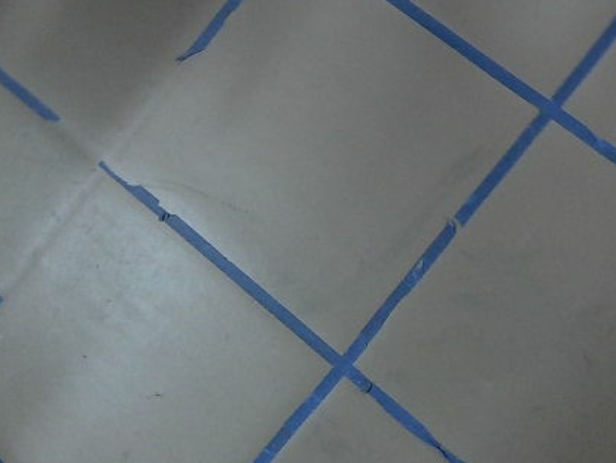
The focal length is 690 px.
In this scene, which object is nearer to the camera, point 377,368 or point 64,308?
point 377,368

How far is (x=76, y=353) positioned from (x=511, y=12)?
421 millimetres

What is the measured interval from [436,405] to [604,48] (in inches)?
11.19

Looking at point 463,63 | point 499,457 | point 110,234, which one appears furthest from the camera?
point 110,234

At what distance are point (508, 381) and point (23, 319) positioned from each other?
37.8 centimetres

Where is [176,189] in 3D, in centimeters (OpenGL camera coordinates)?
(-10.3, 3.2, -54.5)

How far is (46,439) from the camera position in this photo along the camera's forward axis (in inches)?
21.46

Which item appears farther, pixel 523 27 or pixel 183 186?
pixel 183 186

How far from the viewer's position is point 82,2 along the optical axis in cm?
57.6

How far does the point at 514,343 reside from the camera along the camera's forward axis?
1.595 feet

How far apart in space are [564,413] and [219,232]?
0.284 meters

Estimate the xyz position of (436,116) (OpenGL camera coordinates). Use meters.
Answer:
(0.095, 0.085, -0.513)

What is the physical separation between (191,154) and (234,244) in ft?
0.263

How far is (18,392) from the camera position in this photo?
55.3 centimetres

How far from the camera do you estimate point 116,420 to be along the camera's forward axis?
1.758ft

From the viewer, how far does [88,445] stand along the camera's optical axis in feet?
1.765

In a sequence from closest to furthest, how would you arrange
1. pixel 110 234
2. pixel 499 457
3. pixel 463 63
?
pixel 499 457
pixel 463 63
pixel 110 234

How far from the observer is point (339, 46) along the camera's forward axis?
0.532 meters

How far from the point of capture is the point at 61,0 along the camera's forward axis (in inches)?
22.83

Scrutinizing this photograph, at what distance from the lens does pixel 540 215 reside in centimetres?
49.2

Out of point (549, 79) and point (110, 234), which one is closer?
point (549, 79)

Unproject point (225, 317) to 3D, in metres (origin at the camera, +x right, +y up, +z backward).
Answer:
(-0.063, -0.066, -0.528)

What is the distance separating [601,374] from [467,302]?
10.3cm
